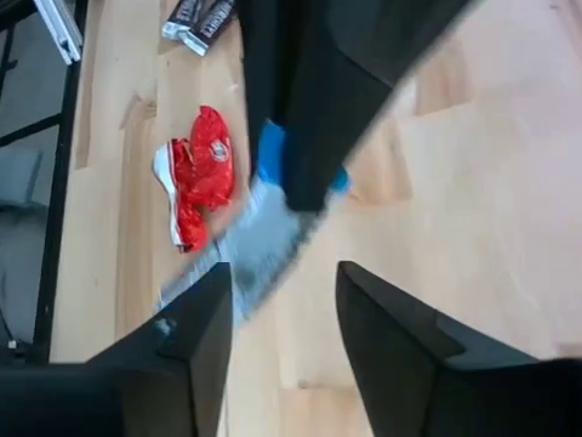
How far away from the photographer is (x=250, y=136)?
0.099 meters

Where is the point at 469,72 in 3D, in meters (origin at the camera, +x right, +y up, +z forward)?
(0.099, 0.082, 0.228)

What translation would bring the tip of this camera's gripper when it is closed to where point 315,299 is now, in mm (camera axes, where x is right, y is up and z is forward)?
(12, -27, 112)

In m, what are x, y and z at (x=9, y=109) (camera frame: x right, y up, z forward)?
(-1.477, 0.569, 1.933)

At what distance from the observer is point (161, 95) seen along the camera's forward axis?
0.317 m

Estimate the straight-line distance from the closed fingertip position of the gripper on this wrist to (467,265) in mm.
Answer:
124

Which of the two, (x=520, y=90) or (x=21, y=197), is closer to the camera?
(x=520, y=90)

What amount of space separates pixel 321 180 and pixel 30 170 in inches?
25.98

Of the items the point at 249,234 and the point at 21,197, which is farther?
the point at 21,197

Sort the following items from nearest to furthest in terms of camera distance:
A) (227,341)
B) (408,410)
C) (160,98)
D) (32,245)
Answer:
1. (408,410)
2. (227,341)
3. (160,98)
4. (32,245)

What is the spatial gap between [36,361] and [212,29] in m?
0.286

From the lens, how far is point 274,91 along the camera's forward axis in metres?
0.092

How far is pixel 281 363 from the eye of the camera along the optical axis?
219mm

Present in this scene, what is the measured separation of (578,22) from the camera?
21.5 centimetres

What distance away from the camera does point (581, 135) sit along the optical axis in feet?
0.654

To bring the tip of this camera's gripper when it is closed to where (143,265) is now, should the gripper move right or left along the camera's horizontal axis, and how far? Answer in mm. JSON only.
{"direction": "left", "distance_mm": 106}

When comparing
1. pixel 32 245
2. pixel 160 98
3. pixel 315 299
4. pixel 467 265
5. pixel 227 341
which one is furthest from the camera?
pixel 32 245

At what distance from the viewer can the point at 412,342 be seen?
6.8 cm

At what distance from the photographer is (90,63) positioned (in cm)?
36.8

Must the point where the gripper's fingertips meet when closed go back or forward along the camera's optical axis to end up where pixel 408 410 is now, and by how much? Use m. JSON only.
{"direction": "back", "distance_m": 0.039}

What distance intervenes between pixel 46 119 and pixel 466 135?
2.031 m

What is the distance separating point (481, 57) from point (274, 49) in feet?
0.600

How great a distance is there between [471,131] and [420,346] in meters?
0.183

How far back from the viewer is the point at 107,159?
320 millimetres

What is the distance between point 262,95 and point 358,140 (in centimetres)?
2.5

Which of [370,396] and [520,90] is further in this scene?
[520,90]

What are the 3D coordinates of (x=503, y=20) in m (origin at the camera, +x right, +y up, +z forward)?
(0.119, 0.111, 0.230)
